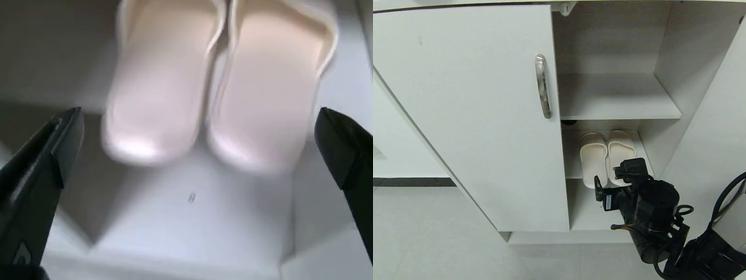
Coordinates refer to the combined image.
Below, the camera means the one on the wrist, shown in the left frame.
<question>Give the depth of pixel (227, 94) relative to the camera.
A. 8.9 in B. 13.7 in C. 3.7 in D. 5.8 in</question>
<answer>A</answer>
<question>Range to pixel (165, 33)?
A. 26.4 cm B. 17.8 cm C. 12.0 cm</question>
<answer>A</answer>
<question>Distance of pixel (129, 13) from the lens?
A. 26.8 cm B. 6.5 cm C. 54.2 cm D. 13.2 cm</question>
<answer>A</answer>
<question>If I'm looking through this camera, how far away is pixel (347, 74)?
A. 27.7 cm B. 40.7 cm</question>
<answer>A</answer>
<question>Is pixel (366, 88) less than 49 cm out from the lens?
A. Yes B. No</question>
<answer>A</answer>
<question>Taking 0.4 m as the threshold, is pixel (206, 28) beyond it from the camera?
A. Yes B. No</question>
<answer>B</answer>
